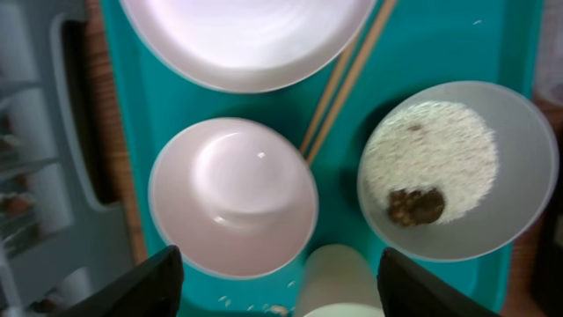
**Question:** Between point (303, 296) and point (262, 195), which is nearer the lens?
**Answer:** point (303, 296)

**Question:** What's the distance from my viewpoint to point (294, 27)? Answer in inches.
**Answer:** 8.3

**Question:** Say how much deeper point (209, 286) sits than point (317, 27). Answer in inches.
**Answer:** 2.6

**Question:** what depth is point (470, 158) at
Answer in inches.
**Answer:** 8.6

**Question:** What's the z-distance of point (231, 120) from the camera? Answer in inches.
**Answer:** 7.5

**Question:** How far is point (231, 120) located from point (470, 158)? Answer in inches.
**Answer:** 7.2

